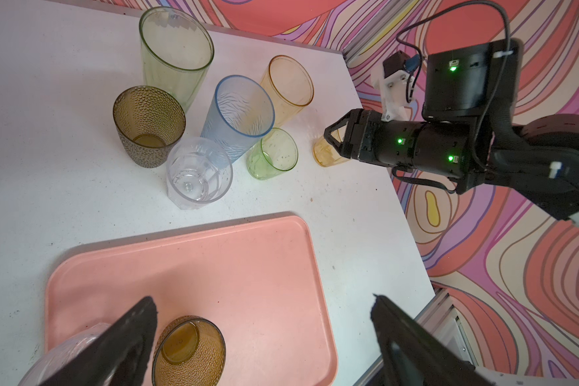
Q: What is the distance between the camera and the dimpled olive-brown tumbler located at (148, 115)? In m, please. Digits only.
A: 0.308
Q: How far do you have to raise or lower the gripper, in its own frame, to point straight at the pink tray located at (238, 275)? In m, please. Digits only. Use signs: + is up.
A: -0.192
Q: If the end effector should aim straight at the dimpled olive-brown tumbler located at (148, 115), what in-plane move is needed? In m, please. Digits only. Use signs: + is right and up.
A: [-0.156, 0.030]
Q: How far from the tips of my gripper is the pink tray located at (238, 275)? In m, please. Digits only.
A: 0.277
